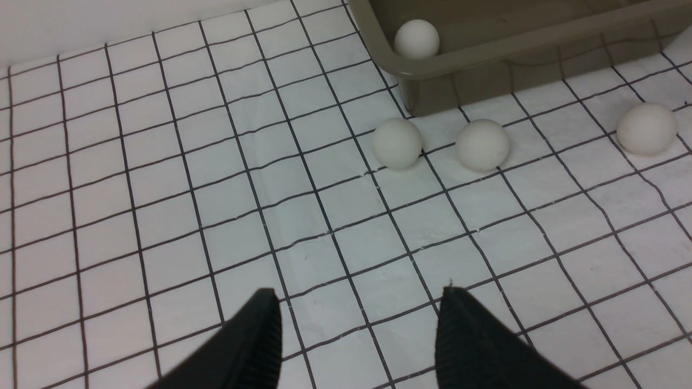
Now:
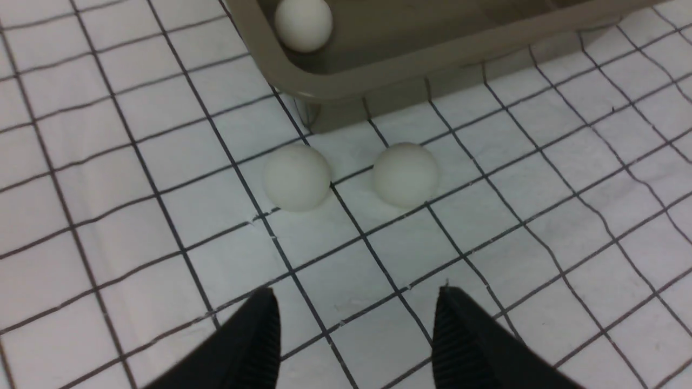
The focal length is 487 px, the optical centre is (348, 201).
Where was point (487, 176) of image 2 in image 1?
[557, 153]
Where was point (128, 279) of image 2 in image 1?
[279, 206]
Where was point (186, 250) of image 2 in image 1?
[317, 191]
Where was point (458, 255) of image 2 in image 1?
[523, 211]
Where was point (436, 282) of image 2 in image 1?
[500, 228]
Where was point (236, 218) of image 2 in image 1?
[352, 172]
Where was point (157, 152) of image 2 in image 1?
[303, 126]
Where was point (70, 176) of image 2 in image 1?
[247, 139]
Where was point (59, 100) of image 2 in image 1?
[242, 91]
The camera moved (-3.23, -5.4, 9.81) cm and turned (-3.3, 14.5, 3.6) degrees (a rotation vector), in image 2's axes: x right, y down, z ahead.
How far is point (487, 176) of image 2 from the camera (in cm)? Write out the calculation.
Same point in image 1: (557, 153)
Lens distortion: small
Without the rotation = (557, 153) rotated by (3.3, -14.5, -3.6) degrees = (420, 120)
Parallax in x = 420 - 487 = -67 px
Pixels from centre = 420 - 348 = 72 px
Depth = (focal length * move right - pixels from centre * move ahead) / parallax = (487 * (-3.23) - 72 * 9.81) / (-67) = (-1573.01 - 706.32) / (-67) = -2279.33 / (-67) = 34.0 cm
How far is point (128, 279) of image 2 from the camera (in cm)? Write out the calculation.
Same point in image 1: (279, 206)
Lens distortion: small
Without the rotation = (279, 206) rotated by (3.3, -14.5, -3.6) degrees = (145, 186)
Parallax in y = 186 - 279 = -93 px
Pixels from centre = 186 - 201 = -15 px
Depth = (focal length * move down - pixels from centre * move ahead) / parallax = (487 * (-5.4) - (-15) * 9.81) / (-93) = (-2629.8 - (-147.15)) / (-93) = -2482.65 / (-93) = 26.7 cm
